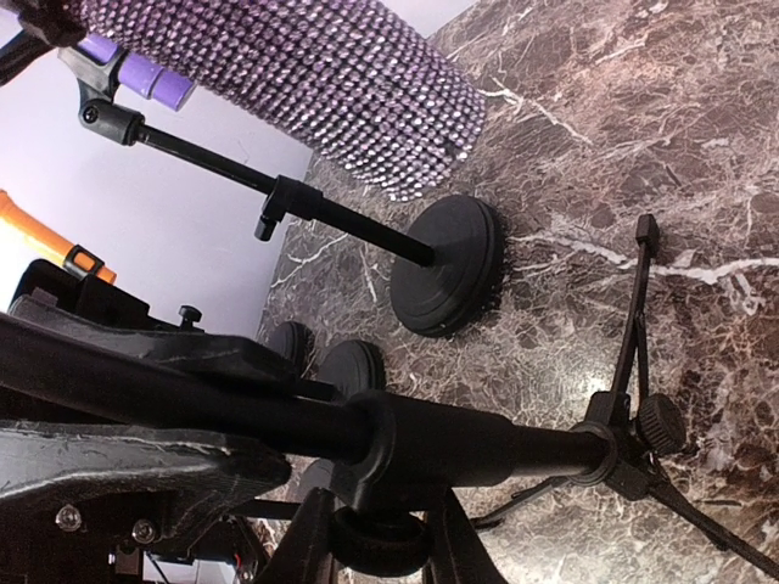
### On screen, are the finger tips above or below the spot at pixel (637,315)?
below

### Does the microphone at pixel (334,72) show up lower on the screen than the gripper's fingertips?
no

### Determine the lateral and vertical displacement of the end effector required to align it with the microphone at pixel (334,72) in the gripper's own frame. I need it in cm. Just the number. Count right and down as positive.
(-0.9, -9.4)

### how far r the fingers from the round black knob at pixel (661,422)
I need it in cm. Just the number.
10.0

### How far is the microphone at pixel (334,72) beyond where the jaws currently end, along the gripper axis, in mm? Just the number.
20

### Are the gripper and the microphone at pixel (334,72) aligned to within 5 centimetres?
no

